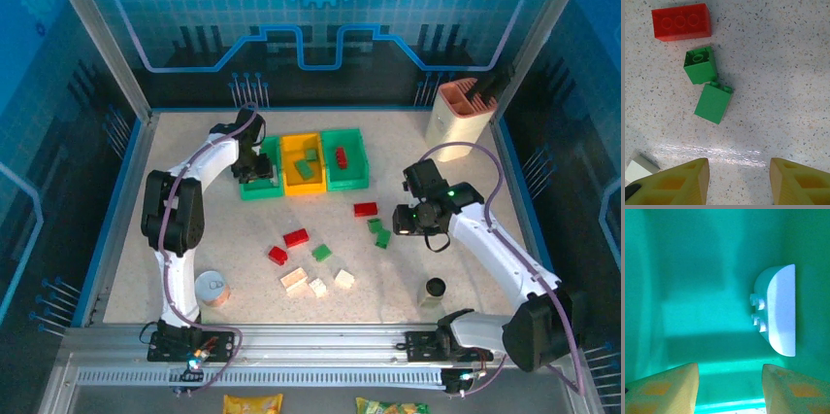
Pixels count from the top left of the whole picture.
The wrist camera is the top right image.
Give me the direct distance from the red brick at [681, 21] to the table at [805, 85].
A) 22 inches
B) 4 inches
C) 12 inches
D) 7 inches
D
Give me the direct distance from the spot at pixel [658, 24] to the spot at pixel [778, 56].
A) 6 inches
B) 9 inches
A
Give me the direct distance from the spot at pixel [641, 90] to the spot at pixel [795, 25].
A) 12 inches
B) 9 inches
B
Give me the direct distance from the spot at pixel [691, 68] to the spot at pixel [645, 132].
5 inches
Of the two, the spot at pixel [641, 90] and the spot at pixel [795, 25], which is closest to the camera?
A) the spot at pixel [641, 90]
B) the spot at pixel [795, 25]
B
